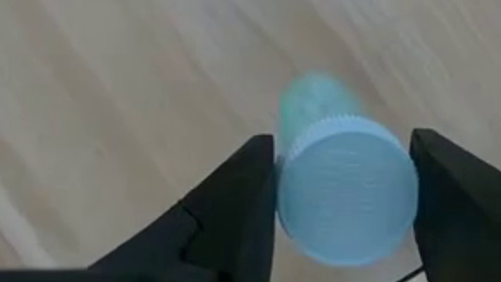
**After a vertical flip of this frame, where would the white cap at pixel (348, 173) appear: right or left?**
right

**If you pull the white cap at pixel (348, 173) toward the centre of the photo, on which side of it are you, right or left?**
left

